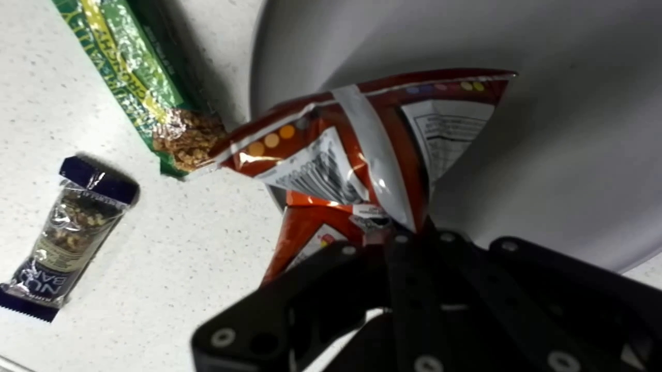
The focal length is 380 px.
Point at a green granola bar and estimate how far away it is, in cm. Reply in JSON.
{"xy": [120, 27], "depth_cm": 17.4}
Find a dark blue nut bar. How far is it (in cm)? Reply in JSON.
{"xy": [95, 199], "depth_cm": 24.4}
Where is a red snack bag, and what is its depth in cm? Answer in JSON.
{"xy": [359, 143], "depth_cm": 13.5}
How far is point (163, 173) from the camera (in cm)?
21.7
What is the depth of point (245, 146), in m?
0.146
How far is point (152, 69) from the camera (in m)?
0.183
